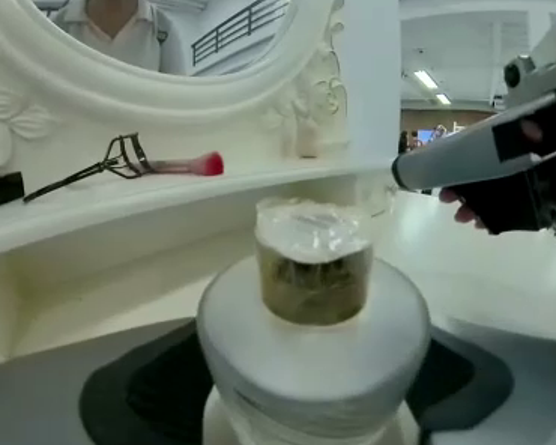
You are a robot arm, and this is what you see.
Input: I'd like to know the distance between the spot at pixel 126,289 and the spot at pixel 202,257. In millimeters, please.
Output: 81 mm
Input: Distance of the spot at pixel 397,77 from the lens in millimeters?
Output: 593 mm
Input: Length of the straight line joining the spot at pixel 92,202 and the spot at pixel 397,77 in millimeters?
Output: 829 mm
